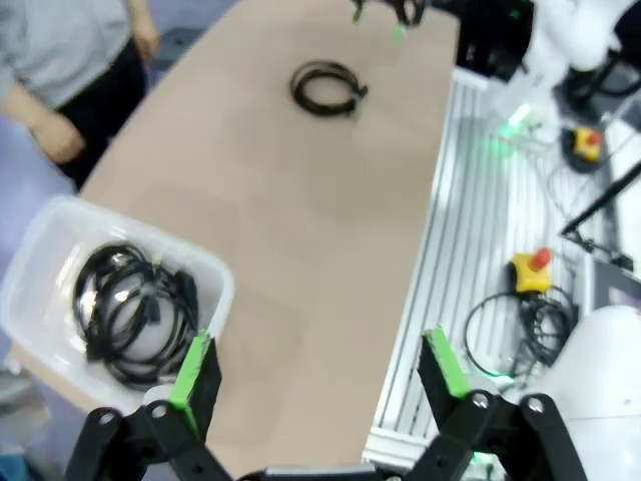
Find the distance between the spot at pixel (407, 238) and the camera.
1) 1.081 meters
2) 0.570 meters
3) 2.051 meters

2

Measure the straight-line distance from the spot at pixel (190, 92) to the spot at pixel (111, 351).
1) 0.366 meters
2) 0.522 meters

2

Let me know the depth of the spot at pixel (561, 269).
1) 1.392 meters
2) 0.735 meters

2

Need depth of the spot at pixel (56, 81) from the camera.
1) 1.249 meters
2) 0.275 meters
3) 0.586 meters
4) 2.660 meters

3

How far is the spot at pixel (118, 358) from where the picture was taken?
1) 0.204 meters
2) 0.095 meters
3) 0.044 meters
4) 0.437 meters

4

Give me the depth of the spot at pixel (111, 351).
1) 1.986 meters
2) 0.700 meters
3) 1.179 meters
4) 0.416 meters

4

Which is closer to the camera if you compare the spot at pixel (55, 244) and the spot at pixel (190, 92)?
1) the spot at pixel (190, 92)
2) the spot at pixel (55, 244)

2

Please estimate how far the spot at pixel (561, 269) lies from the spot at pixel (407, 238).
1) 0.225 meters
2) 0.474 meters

2

